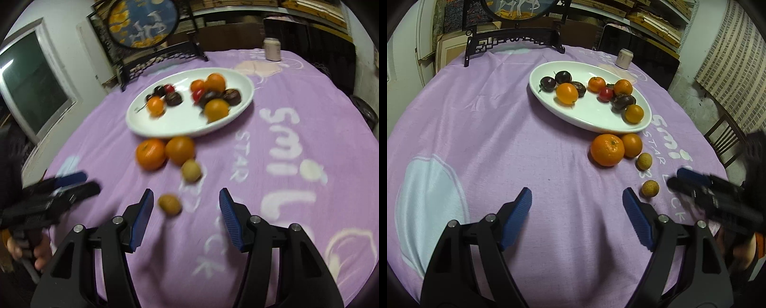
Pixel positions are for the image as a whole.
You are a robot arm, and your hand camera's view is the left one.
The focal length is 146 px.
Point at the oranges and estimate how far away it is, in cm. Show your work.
Location: (180, 150)
Endpoints: (171, 159), (191, 139)
Apparent size = sqrt((191 - 171)^2 + (159 - 139)^2) = 28 px
Physical size ≈ 3.6 cm
Distance = focal length * physical size / apparent size = 146 * 3.6 / 28 = 18.8 cm
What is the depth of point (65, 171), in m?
0.259
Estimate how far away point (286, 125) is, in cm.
18.5
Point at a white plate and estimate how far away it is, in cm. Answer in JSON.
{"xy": [170, 123], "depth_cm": 25.4}
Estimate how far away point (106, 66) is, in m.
1.201
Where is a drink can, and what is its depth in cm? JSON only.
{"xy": [272, 50], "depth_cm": 35.0}
